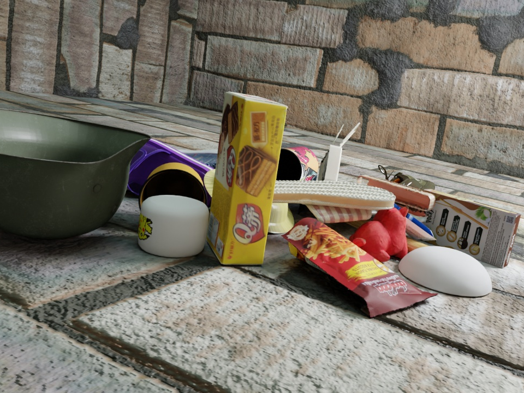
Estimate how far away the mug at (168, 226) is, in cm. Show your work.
Endpoints: (138, 227), (208, 227)
Real size ≈ 10.0 cm
Size in pixels = 208 - 138 = 70 px
Focal length ≈ 500 px
Depth = focal length × real size / size in pixels = 500 × 10.0 / 70 = 71.4 cm
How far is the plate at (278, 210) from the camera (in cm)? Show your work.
Endpoints: (203, 182), (293, 224)
Real size ≈ 18.2 cm
Size in pixels = √((293 - 203)² + (224 - 182)²) = 99 px
Depth = focal length × real size / size in pixels = 500 × 18.2 / 99 = 91.9 cm
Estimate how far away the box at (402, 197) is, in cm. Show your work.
Endpoints: (357, 182), (434, 204)
Real size ≈ 16.3 cm
Size in pixels = √((434 - 357)² + (204 - 182)²) = 80 px
Depth = focal length × real size / size in pixels = 500 × 16.3 / 80 = 101.9 cm
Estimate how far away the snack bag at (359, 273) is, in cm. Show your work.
Endpoints: (287, 233), (407, 307)
Real size ≈ 20.2 cm
Size in pixels = √((407 - 287)² + (307 - 233)²) = 141 px
Depth = focal length × real size / size in pixels = 500 × 20.2 / 141 = 71.6 cm
